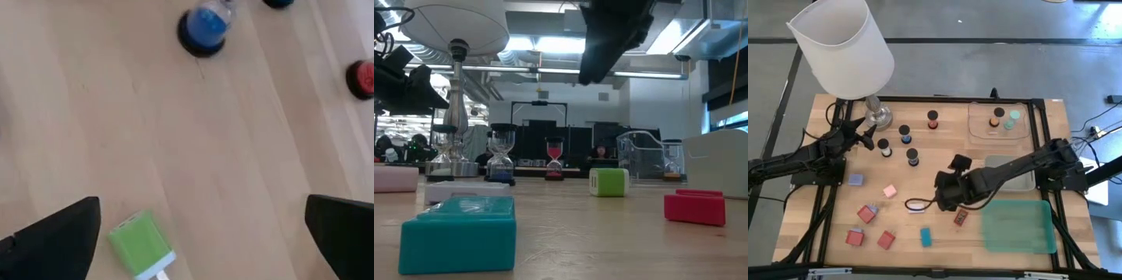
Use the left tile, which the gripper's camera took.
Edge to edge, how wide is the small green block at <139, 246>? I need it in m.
~0.031m.
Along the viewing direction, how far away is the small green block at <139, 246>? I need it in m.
~0.201m.
